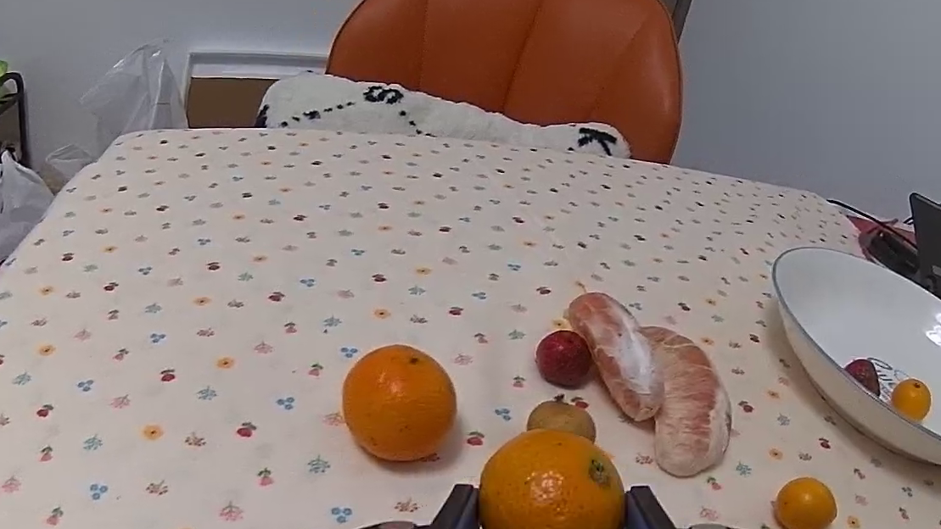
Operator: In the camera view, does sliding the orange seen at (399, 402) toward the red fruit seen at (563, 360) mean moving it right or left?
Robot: Right
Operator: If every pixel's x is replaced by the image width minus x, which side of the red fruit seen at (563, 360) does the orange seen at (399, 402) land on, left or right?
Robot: Right
